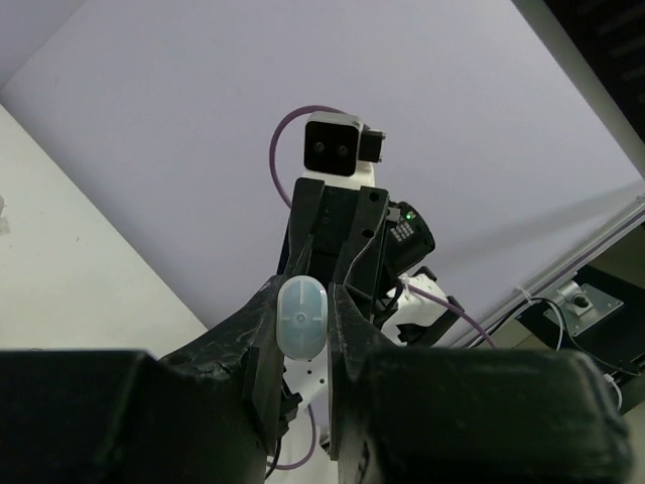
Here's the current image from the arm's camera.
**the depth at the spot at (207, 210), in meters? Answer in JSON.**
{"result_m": 0.817}

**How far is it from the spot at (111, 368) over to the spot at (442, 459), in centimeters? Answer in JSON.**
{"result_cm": 2.8}

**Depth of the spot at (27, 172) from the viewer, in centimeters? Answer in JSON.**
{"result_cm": 66.6}

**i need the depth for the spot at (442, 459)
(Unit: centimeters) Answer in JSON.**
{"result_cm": 2.9}

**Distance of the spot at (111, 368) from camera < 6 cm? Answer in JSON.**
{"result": true}

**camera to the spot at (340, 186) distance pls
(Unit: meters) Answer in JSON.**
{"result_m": 0.313}

